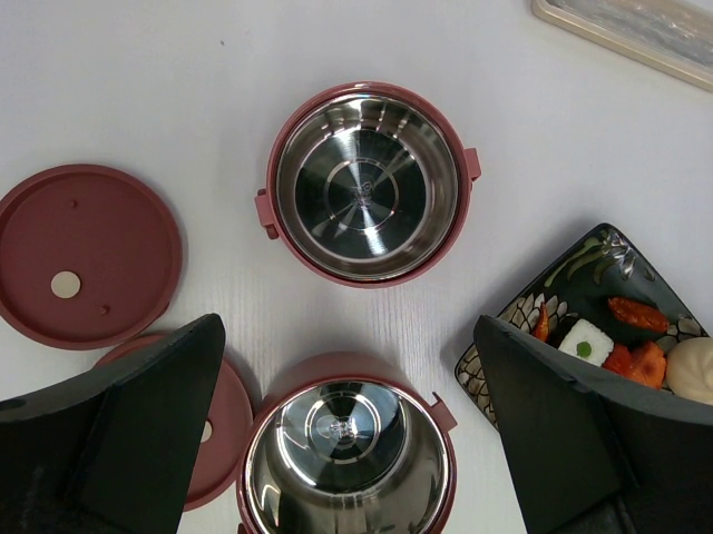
gripper pushed 7 centimetres where it points... still short of the food at pixel 630,312?
yep

In the photo, does the black plate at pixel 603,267 appear to the left of the hand?
nope

How far is the black plate beyond where the jaws currently end, along the gripper axis? No need to be exact.
16 centimetres

